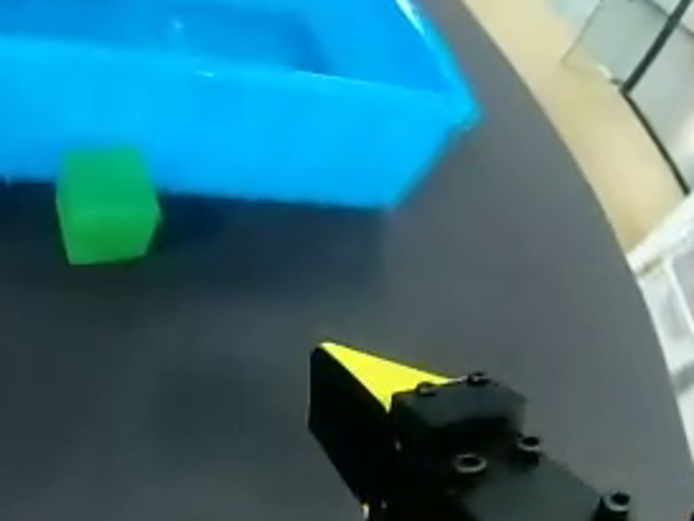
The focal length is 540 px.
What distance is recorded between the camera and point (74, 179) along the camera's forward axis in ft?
0.531

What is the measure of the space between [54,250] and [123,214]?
33 mm

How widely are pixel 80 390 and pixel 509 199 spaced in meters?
0.250

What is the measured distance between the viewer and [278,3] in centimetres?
31.6

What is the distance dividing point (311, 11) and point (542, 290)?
22.3cm

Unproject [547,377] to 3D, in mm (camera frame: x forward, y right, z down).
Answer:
(251, 103, 59)

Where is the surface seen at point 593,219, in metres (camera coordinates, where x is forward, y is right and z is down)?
(0.348, 0.176, -0.019)

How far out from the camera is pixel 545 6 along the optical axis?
9.133ft

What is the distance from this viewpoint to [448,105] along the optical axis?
0.684ft

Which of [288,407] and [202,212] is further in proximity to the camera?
[202,212]

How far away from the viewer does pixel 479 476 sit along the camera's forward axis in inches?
2.85

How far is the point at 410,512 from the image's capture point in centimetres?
7.8

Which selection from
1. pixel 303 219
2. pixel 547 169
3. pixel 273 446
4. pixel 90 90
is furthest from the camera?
pixel 547 169

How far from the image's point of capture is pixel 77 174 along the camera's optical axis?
164mm

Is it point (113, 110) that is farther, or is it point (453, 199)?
point (453, 199)

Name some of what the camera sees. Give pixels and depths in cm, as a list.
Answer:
- green cube [102,207]: 16.1 cm

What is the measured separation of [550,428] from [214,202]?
0.619 feet

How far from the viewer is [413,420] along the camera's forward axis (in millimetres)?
81
